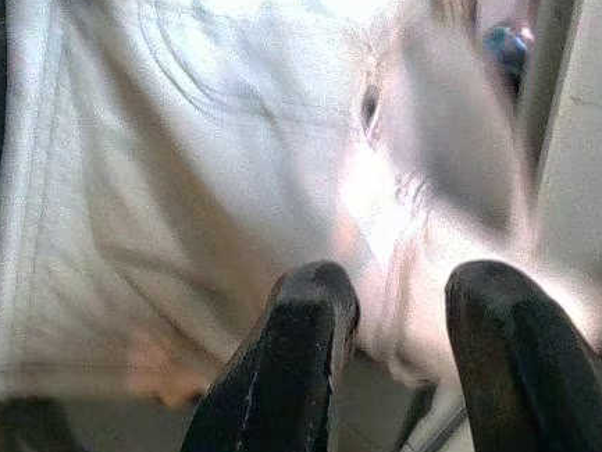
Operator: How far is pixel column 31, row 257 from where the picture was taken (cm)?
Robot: 20.4 cm
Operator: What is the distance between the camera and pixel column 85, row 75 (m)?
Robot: 0.171 m
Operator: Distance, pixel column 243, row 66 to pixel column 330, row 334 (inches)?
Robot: 4.3 in
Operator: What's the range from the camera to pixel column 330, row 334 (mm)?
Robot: 73 mm
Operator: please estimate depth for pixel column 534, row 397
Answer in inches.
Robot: 2.4 in
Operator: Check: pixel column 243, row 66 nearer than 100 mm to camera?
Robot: No
